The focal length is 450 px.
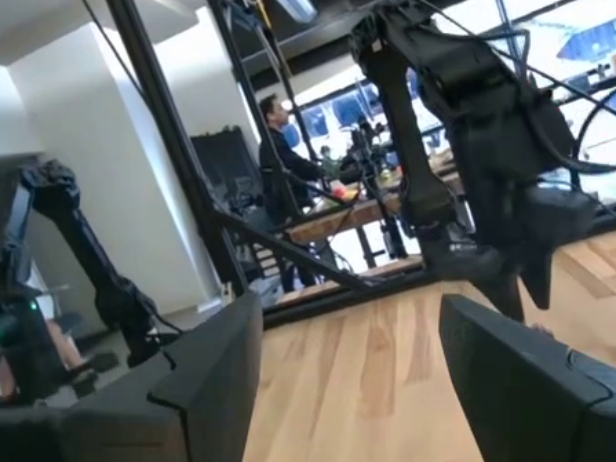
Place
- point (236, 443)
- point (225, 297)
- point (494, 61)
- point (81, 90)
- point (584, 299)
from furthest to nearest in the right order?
point (81, 90) > point (225, 297) > point (584, 299) > point (494, 61) > point (236, 443)

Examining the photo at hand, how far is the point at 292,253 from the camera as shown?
2.580ft

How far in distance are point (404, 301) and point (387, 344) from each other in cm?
13.4

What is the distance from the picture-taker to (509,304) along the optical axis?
0.422 meters

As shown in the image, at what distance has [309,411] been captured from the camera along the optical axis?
0.507 metres

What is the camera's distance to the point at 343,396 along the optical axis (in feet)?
1.665

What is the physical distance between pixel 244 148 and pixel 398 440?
3.915m

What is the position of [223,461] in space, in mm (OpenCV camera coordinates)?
(-14, 39, 75)

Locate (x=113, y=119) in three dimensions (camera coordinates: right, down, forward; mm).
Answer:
(-1698, -976, 3980)

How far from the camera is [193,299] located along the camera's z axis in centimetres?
420.1

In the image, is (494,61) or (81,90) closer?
(494,61)

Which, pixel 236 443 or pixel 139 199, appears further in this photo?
pixel 139 199

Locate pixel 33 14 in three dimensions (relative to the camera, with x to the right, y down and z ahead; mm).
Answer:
(-2221, -1753, 3694)

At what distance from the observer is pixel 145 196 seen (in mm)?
4072

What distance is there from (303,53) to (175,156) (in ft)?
12.401

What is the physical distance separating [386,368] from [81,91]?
4249 millimetres

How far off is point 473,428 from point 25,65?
490.7 cm

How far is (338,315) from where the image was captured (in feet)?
2.492

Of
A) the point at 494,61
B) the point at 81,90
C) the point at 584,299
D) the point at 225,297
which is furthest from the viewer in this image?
the point at 81,90

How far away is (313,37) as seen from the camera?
4.192 meters

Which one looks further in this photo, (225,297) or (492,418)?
(225,297)

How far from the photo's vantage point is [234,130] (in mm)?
4396

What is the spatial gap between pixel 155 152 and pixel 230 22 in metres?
2.309
